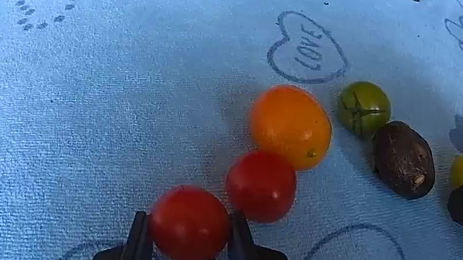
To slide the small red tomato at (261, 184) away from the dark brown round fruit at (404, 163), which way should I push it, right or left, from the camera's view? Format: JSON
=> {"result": "left"}
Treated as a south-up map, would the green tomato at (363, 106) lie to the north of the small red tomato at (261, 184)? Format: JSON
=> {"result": "no"}
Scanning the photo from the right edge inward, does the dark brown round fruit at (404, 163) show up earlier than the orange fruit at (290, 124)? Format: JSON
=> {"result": "yes"}
